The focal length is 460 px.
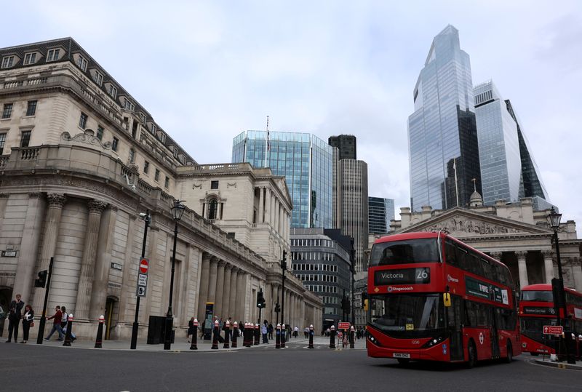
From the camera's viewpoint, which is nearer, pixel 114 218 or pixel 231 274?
pixel 114 218

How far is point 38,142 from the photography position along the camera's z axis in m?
39.4

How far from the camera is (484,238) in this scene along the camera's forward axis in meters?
70.9

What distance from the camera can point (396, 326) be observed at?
49.7ft

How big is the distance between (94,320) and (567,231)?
75716mm

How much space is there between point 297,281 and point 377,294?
61468mm

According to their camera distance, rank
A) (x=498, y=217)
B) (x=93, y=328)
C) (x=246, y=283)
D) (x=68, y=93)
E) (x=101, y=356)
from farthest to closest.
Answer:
(x=498, y=217), (x=246, y=283), (x=68, y=93), (x=93, y=328), (x=101, y=356)

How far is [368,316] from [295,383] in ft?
23.3

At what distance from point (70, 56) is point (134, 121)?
941 centimetres

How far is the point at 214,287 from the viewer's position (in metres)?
39.2

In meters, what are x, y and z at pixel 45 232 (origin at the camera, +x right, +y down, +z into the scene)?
(-12.51, 1.85, 23.61)

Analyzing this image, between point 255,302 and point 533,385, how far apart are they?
4501 centimetres

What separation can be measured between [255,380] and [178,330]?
81.7ft

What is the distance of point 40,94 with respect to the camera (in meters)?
40.3

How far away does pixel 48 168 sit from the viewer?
24.0 m

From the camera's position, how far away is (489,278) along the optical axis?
61.9 ft

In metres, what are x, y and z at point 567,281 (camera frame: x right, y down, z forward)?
(43.28, 13.42, 72.44)

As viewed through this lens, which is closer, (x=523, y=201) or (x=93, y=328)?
(x=93, y=328)

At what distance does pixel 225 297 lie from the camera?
4312 centimetres

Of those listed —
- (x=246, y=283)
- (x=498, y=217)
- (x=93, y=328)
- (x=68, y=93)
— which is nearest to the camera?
(x=93, y=328)

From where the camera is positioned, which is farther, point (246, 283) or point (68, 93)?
point (246, 283)

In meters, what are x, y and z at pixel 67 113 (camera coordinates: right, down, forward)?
(-19.30, -7.09, 39.97)

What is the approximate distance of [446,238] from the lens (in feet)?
50.7
